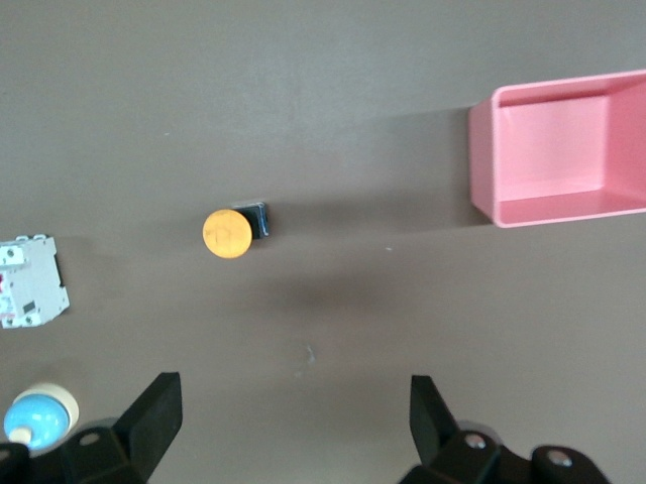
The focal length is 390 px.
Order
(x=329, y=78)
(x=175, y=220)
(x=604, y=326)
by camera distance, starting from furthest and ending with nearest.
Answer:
(x=604, y=326) → (x=175, y=220) → (x=329, y=78)

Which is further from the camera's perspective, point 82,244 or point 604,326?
point 604,326

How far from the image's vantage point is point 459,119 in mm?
364

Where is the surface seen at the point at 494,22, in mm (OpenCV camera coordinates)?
(150, -197, 345)

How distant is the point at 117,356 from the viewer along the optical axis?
0.414 m

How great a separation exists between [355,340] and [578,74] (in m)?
0.333

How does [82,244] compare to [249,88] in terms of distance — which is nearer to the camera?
[249,88]

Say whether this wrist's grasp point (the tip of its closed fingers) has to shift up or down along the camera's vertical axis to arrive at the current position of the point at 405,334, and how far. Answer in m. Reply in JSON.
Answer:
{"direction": "down", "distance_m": 0.036}

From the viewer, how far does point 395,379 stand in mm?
427

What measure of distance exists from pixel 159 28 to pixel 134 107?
0.072 metres

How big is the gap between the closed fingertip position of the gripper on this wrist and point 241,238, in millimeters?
165

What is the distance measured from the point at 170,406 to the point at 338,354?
29.4 cm

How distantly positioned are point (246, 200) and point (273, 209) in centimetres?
2.7

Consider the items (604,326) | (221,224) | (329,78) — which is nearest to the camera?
(221,224)

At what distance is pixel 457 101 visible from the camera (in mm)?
360

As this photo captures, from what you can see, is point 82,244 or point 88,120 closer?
point 88,120

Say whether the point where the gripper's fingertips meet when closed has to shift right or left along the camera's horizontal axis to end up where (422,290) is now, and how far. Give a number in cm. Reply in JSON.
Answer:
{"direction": "right", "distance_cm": 11.1}

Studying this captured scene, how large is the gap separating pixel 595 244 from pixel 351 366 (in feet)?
0.921

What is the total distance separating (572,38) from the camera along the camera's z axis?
1.145 feet

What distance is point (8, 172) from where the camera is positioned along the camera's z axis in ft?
1.205

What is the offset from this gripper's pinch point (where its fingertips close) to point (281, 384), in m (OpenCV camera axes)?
(-0.038, 0.095, 0.262)

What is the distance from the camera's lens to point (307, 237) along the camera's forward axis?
0.387 meters

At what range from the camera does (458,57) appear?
351 millimetres

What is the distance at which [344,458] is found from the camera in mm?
450

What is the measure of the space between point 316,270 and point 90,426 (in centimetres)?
31.3

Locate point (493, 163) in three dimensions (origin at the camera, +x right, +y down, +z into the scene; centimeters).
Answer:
(13.4, -6.4, 31.1)

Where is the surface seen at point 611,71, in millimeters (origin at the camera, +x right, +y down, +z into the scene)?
(263, -159, 356)
